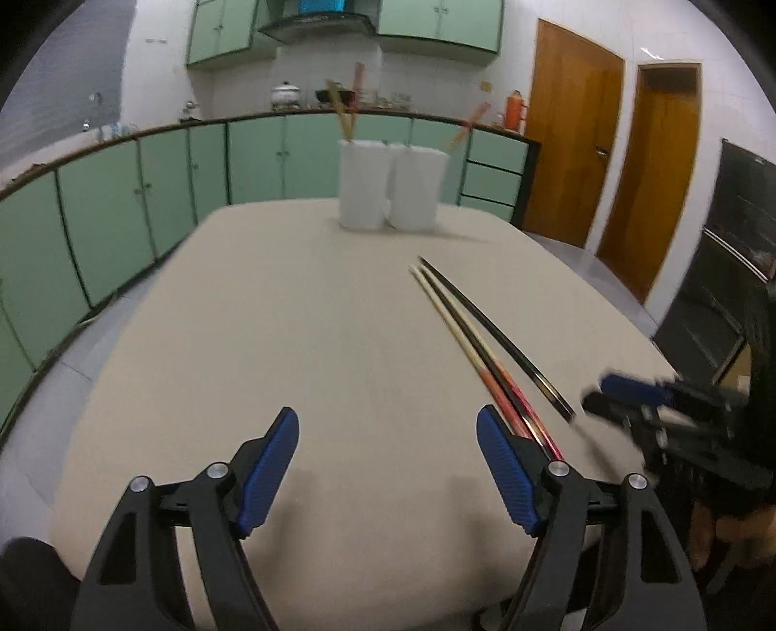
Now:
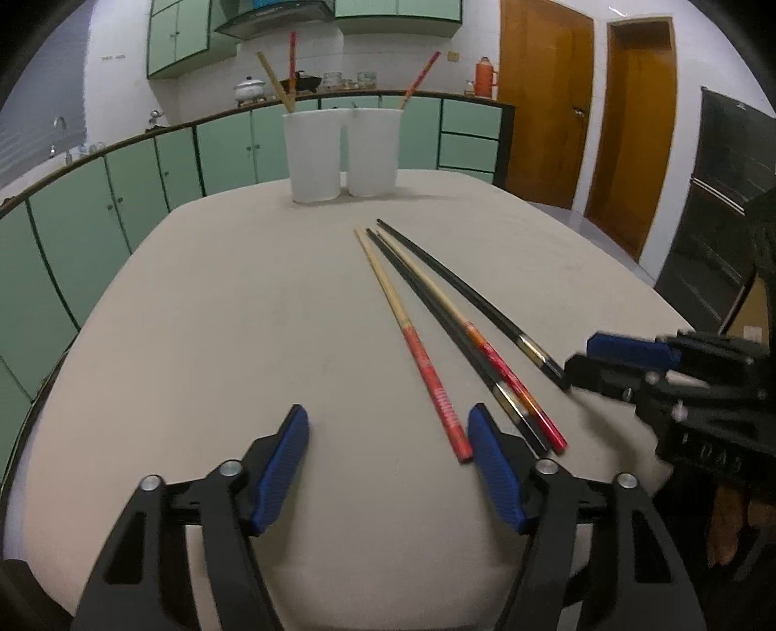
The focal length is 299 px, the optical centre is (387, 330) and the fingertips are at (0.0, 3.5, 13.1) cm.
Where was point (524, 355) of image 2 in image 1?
[538, 390]
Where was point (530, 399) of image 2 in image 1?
[543, 426]
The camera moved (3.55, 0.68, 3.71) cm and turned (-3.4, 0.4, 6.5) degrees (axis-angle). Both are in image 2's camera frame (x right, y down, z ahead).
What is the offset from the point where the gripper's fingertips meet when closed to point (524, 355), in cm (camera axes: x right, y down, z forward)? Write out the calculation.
In image 1: (538, 390)
Lens distortion: too large to triangulate
Depth by eye ≈ 16.1 cm
Right of the camera ≈ 8.0 cm
Down from the camera ≈ 1.5 cm
Offset = (right, down, depth) - fingertips = (8.0, 1.5, 16.1) - (0.0, 3.5, 13.1) = (8.0, -2.0, 3.0) cm
If I closed now, would that point be between the fingertips? no
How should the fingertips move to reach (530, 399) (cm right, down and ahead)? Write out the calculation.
In image 1: (543, 426)
Lens distortion: too large to triangulate
Depth by eye ≈ 13.0 cm
Right of the camera ≈ 6.9 cm
Down from the camera ≈ 3.3 cm
Offset = (right, down, depth) - fingertips = (6.9, 3.3, 13.0) - (0.0, 3.5, 13.1) = (6.9, -0.2, -0.1) cm
If I closed now, would that point be between the fingertips? no
